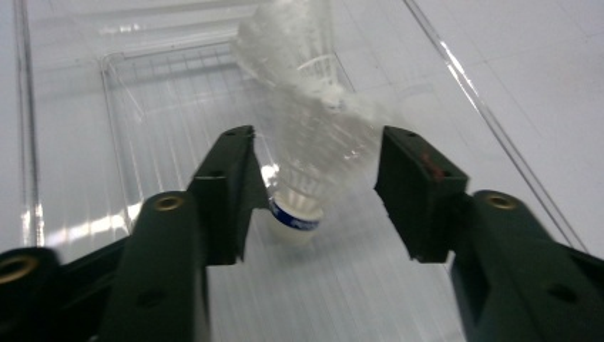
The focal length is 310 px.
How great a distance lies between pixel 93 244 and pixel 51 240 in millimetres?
19

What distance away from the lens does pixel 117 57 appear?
0.198 meters

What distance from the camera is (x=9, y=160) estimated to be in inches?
6.38

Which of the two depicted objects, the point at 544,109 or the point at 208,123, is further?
the point at 544,109

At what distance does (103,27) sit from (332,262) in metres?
0.213

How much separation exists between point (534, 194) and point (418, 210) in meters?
0.168

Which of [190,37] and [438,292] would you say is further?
[190,37]

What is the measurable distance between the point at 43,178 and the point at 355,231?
0.554ft

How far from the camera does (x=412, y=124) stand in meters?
0.212

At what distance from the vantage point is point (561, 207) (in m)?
0.203

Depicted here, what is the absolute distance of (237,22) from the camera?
226mm

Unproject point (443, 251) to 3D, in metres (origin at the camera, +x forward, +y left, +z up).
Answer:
(0.087, -0.040, -0.023)

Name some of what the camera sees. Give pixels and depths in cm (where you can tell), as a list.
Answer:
- clear plastic tray [70, 143]
- white shuttlecock [314, 171]: 14.1 cm

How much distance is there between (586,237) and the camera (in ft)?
0.643

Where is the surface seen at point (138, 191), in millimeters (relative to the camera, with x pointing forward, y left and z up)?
(166, 88, -11)

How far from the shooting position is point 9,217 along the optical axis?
0.151m

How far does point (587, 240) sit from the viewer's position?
19.6 centimetres

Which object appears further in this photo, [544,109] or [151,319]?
[544,109]
